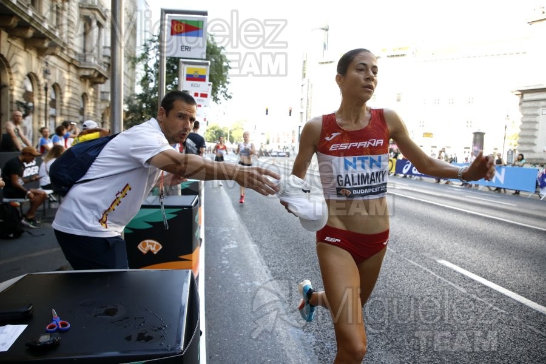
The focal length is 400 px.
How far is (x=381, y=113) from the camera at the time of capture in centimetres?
285

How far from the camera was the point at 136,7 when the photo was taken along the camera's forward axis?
38375 mm

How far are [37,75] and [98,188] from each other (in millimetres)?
21586

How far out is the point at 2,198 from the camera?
719 centimetres

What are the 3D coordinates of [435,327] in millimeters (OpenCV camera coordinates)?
(1470, 1311, 3635)

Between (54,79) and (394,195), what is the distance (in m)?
19.8

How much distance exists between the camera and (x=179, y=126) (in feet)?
8.80

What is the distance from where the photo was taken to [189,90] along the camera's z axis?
1364 cm

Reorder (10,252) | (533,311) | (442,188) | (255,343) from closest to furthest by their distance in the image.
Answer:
(255,343) → (533,311) → (10,252) → (442,188)

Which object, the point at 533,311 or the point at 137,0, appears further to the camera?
the point at 137,0

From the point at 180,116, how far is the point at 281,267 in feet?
10.6

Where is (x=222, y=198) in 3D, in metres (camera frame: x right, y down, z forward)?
(-1.69, 0.56, 13.44)

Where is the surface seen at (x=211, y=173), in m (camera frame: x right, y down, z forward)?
(-0.35, -0.05, 2.29)

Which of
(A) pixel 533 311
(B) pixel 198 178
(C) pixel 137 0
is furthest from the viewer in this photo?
(C) pixel 137 0

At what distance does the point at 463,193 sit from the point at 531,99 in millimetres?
22262

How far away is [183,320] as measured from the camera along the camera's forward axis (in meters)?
1.67

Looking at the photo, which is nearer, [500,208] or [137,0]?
[500,208]

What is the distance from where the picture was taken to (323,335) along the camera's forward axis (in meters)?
3.47

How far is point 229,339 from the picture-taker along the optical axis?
11.1ft

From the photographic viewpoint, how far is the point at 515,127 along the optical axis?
70812 millimetres

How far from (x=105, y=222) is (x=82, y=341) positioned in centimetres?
116

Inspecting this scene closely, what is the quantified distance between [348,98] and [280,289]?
2561 mm
